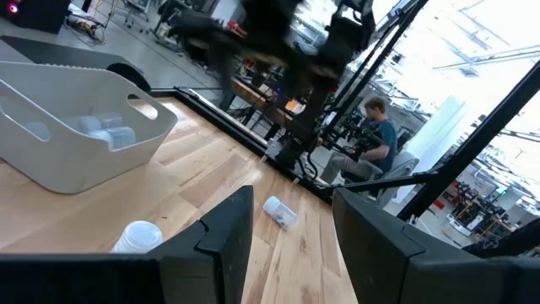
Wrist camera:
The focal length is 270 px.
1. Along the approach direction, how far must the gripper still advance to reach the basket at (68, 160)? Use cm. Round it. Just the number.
15
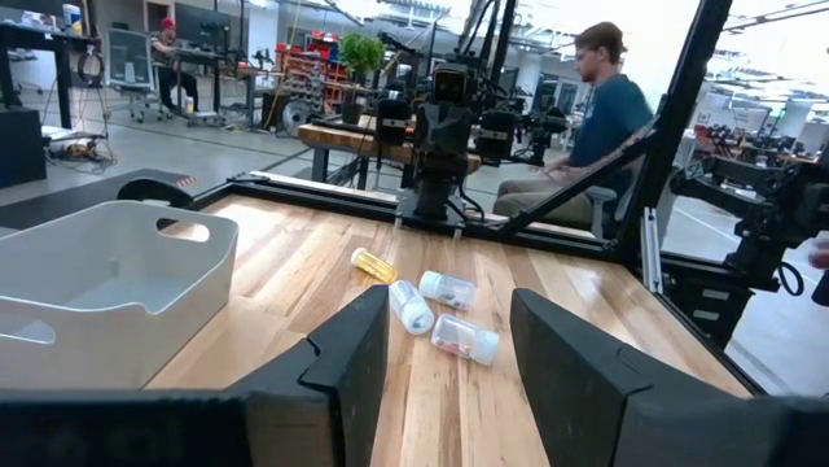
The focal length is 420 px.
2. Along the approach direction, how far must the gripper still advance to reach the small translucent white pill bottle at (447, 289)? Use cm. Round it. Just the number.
36
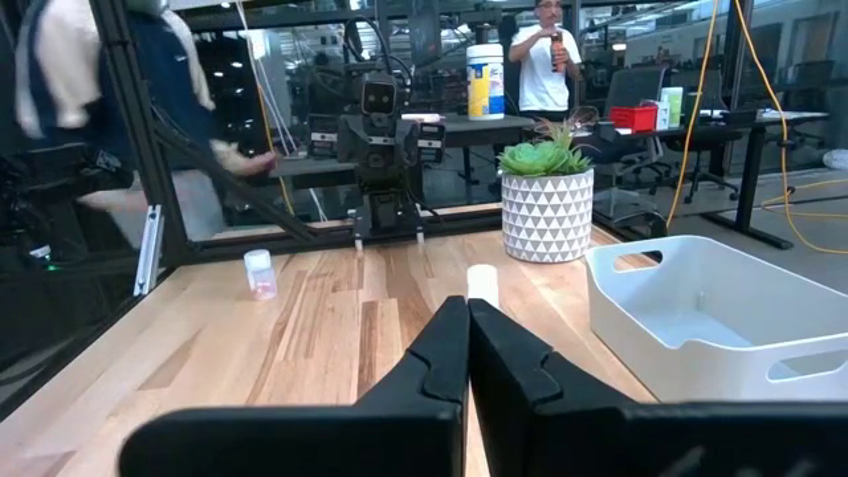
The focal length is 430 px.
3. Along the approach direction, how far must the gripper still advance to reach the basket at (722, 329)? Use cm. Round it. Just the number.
27
